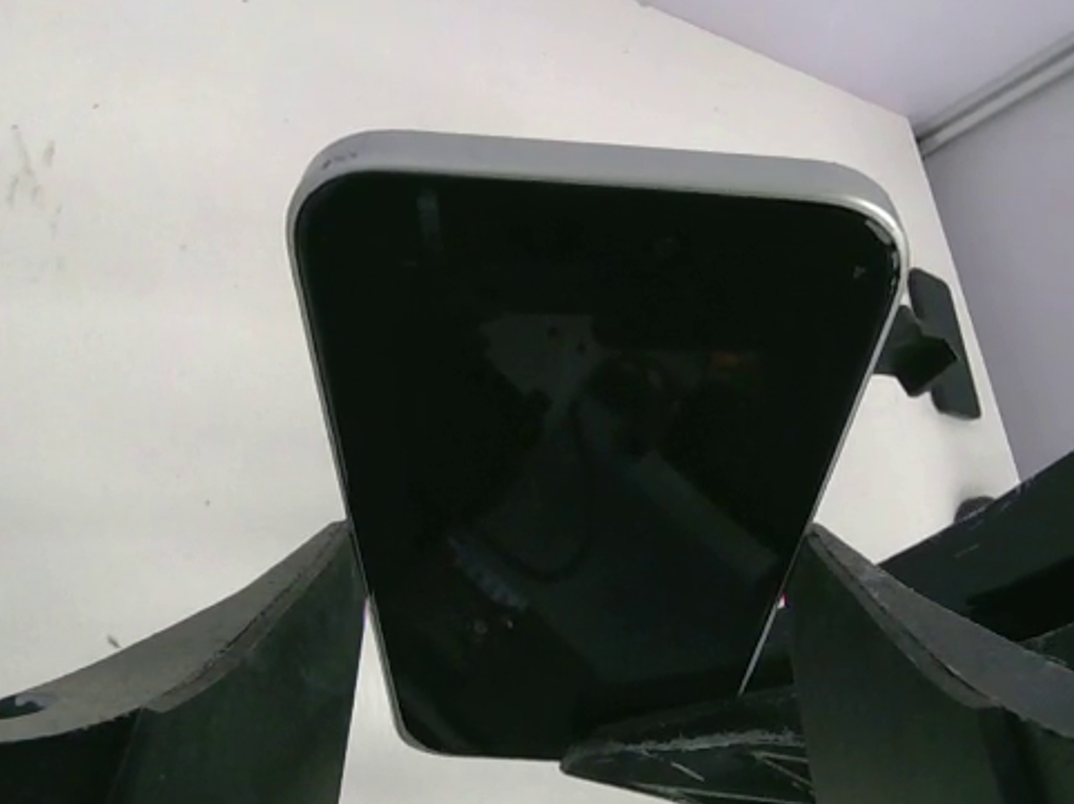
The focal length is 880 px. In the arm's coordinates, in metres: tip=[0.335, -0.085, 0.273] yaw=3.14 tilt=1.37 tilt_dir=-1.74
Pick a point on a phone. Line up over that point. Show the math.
Phone: at (593, 355)
Spot straight below the gripper: (581, 541)
Error right in the image ≈ -0.029 m
Error up in the image ≈ 0.009 m
Image right, in the arm's axes = (cos(yaw), sin(yaw)) = (cos(3.14), sin(3.14)) = (-1.000, 0.002)
Image up, in the arm's axes = (-sin(yaw), cos(yaw)) = (-0.002, -1.000)
Move = error right * image right + error up * image up = -0.029 * (-1.000, 0.002) + 0.009 * (-0.002, -1.000) = (0.029, -0.009) m
New position = tip + move = (0.335, -0.085) + (0.029, -0.009) = (0.364, -0.094) m
Distance to move = sqrt(0.029^2 + (-0.009)^2) = 0.030 m
Lined up before the move (within 0.02 m)? 0.030 >= 0.02, so no
